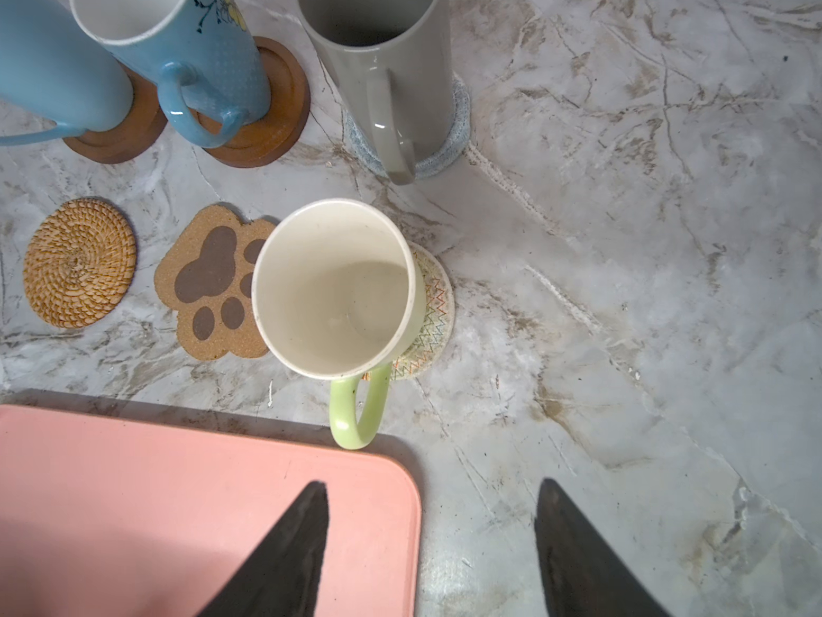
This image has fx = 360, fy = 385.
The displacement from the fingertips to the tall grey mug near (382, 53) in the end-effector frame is twenty-six millimetres to the left, one hundred nine millimetres up and one hundred forty-three millimetres forward.
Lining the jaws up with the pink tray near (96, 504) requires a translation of two hundred sixty-eight millimetres to the left and one hundred seventy-seven millimetres down.
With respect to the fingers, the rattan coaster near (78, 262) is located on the left.
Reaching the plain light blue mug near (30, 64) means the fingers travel two hundred seventy-seven millimetres to the left, one hundred twelve millimetres up and two hundred nineteen millimetres forward.
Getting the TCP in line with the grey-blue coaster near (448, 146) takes eleven millimetres to the right and sixty-one millimetres up.
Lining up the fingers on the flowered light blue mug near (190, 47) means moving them one hundred forty-eight millimetres to the left and one hundred seventeen millimetres up.
